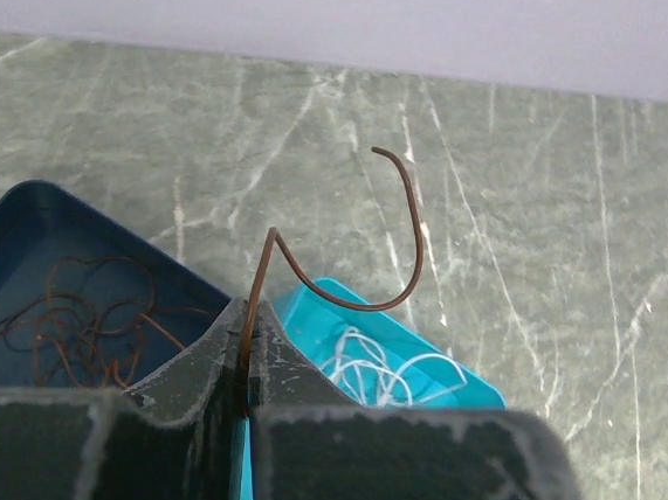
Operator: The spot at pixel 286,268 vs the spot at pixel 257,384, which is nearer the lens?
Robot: The spot at pixel 257,384.
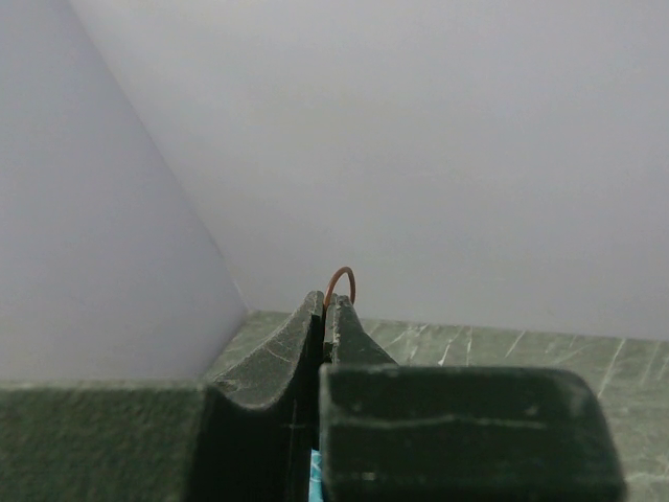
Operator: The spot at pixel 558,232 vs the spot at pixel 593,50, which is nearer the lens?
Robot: The spot at pixel 593,50.
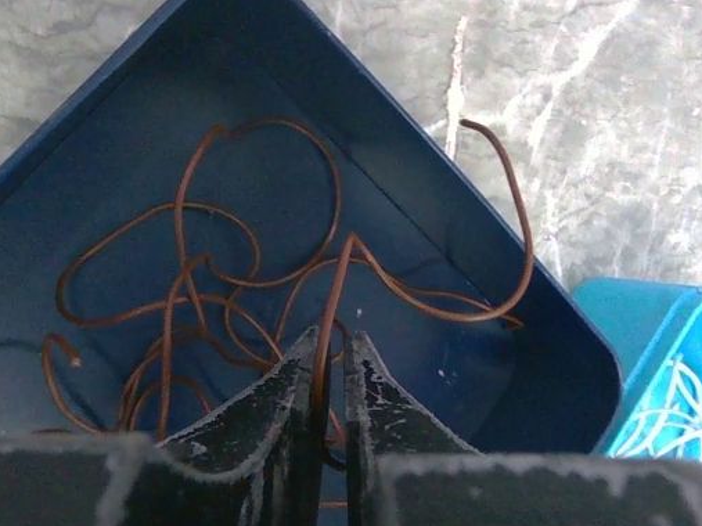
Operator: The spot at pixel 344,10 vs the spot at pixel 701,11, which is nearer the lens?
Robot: The spot at pixel 344,10.
